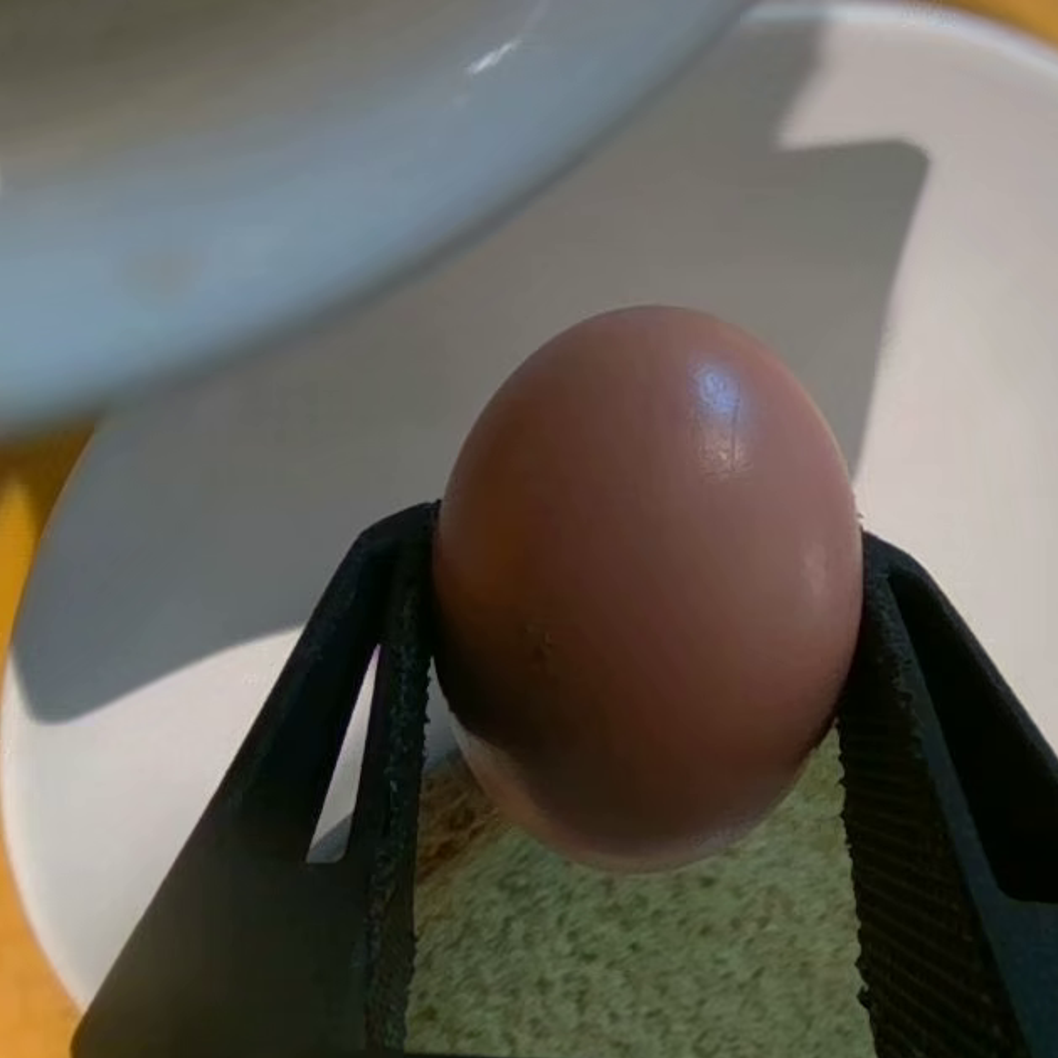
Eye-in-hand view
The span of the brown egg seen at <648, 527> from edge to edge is 4.1 cm.
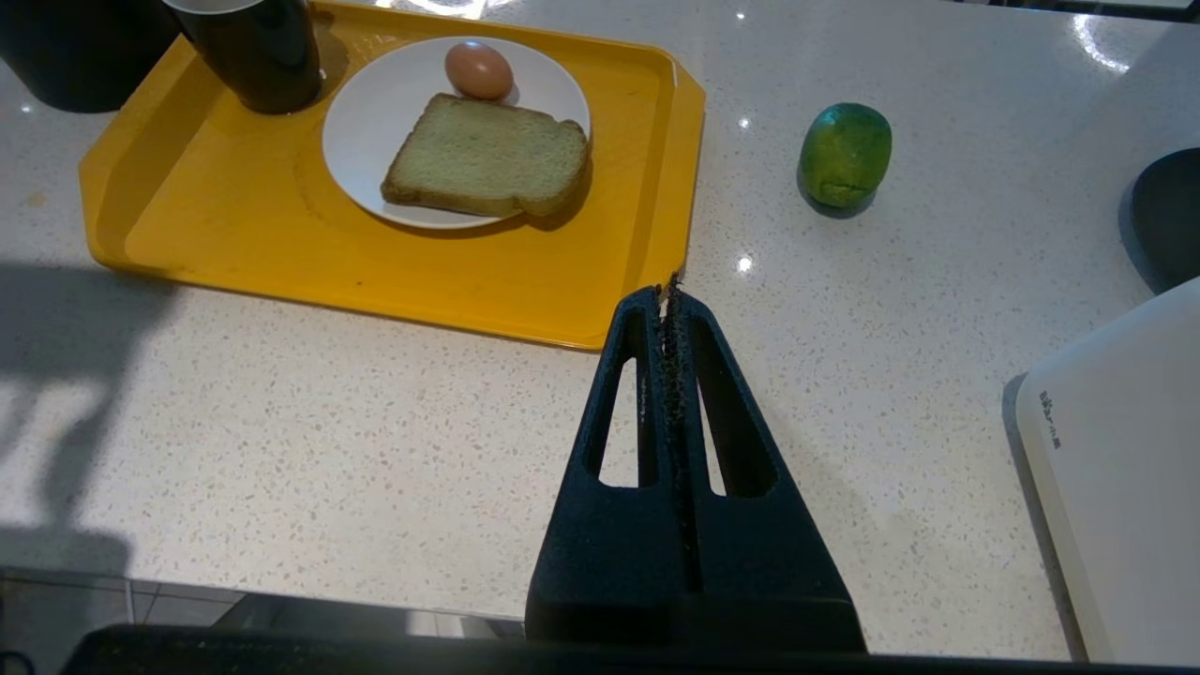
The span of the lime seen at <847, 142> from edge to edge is 5.9 cm.
